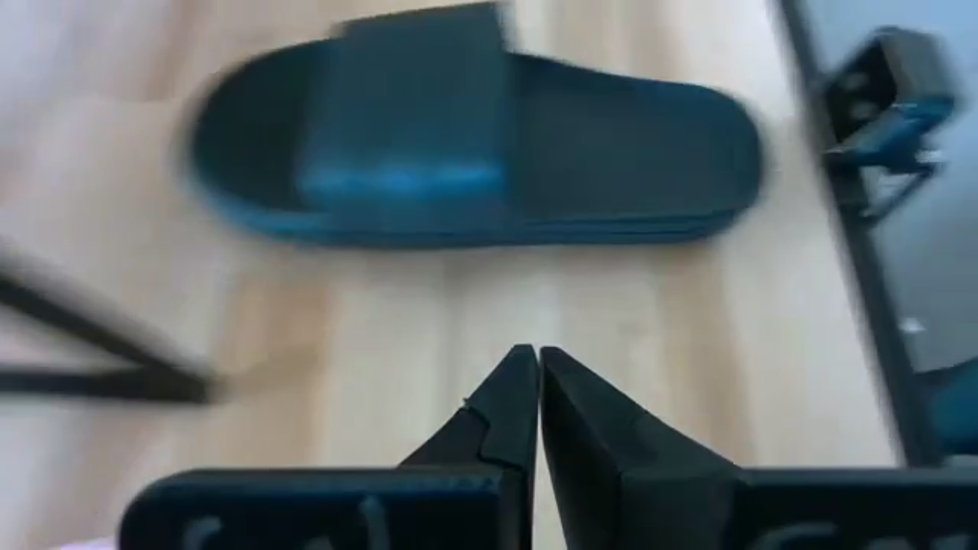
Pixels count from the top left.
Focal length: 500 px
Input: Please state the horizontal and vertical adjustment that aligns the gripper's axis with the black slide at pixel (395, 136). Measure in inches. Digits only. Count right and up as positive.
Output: (-1.7, 1.7)
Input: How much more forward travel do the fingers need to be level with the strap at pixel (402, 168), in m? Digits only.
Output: 0.066
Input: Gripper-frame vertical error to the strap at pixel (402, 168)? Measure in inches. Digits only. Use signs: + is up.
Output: 1.4
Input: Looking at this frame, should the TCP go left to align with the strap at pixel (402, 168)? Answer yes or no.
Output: Yes.
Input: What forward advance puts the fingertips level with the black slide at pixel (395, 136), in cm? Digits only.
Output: 7.3
